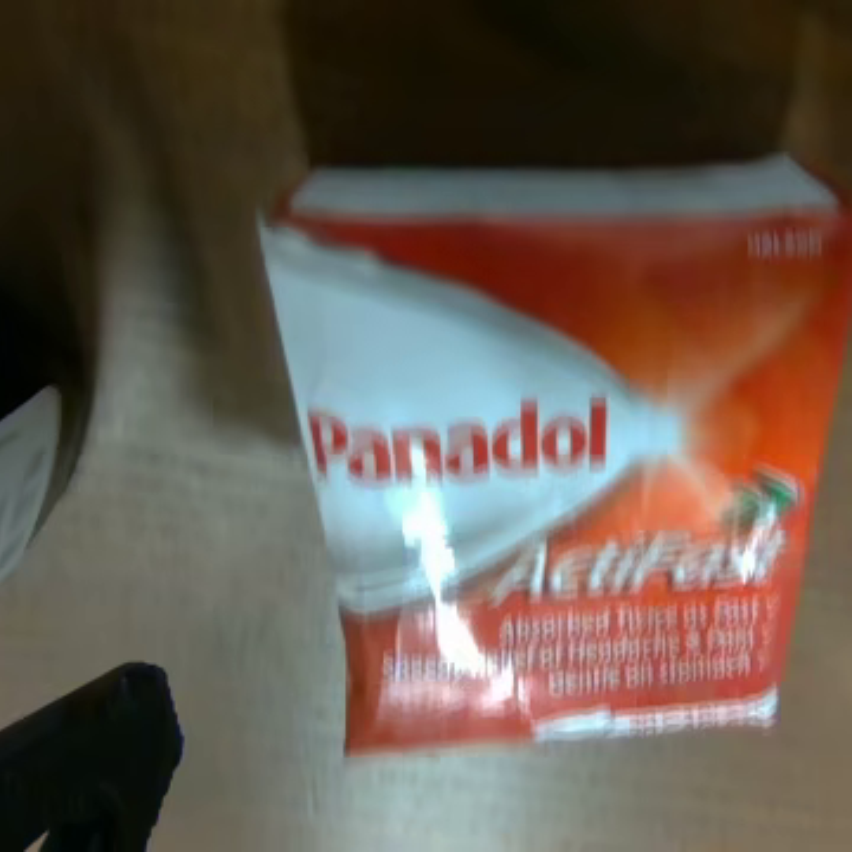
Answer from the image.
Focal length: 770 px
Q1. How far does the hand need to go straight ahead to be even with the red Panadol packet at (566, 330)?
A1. 1.6 centimetres

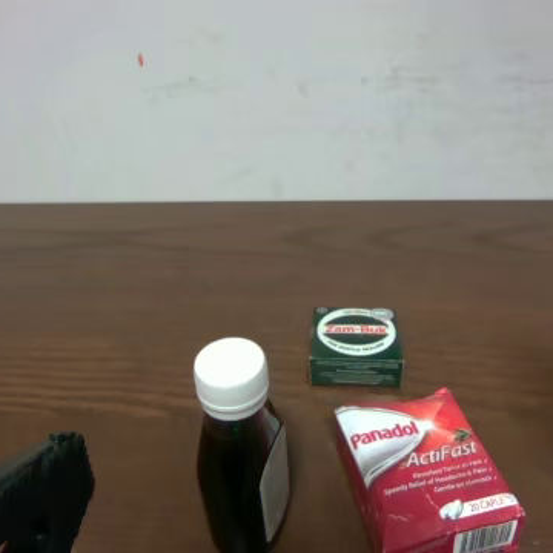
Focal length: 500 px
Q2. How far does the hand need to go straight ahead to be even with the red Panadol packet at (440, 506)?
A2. 8.8 centimetres

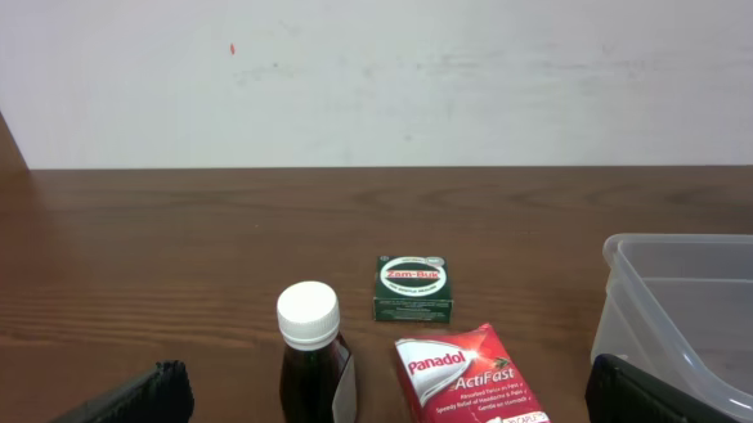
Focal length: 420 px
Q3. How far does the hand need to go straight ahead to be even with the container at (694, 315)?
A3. 15.5 centimetres

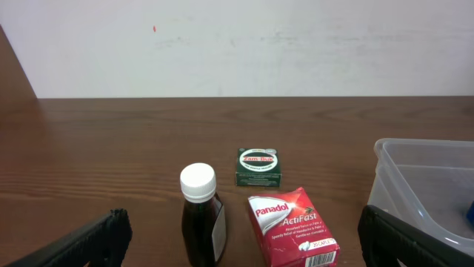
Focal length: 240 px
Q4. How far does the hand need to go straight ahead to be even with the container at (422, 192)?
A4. 15.7 centimetres

